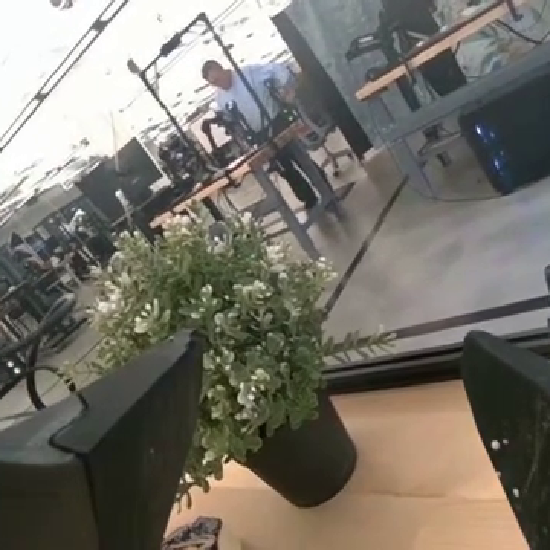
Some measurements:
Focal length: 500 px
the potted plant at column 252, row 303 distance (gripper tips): 18.0cm
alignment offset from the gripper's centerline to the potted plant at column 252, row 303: left by 3.5cm, then down by 6.2cm
